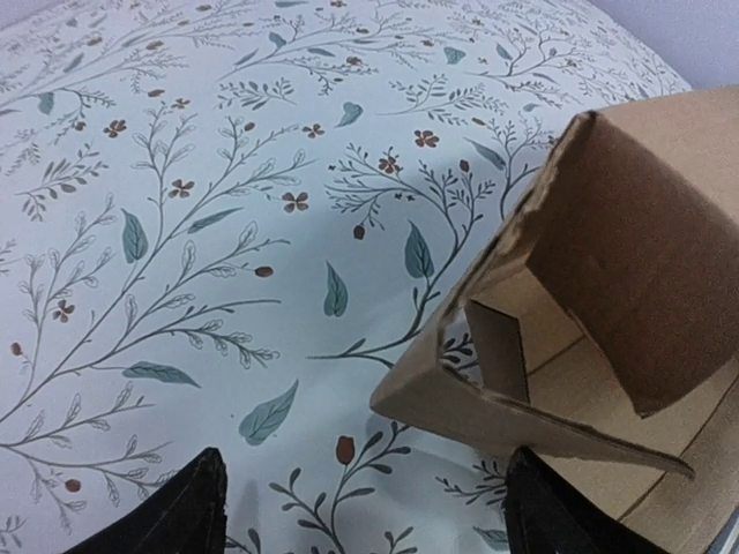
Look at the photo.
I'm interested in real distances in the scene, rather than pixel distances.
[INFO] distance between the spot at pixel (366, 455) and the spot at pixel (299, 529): 39 mm
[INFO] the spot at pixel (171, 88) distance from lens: 228 mm
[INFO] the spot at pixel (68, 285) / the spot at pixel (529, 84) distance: 354 mm
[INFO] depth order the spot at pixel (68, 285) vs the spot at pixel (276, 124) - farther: the spot at pixel (276, 124)
